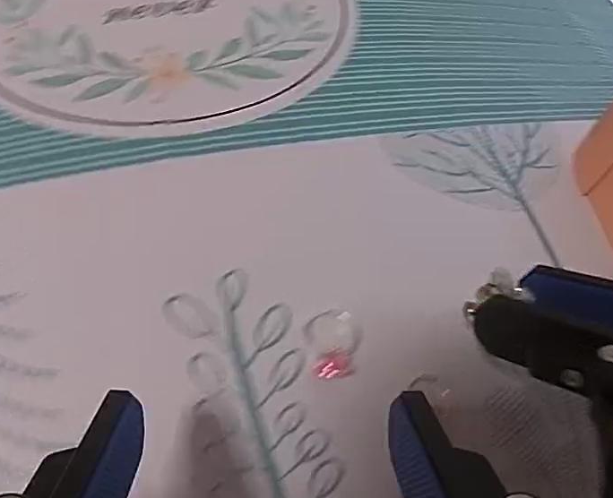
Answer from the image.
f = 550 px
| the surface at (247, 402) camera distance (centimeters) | 15.5 |
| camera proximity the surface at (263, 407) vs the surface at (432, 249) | surface at (263, 407) |
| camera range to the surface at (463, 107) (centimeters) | 23.9 |
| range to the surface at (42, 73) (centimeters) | 20.4 |
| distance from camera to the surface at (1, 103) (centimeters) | 19.2 |
